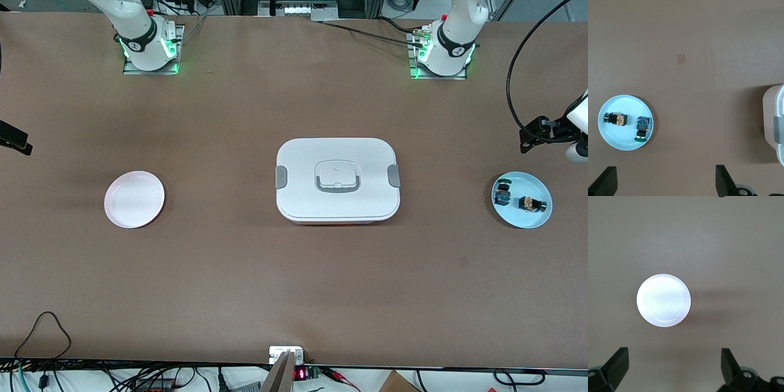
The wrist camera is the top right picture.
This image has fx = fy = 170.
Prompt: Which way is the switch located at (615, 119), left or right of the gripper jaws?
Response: left

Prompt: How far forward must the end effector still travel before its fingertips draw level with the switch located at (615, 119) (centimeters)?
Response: 36.4

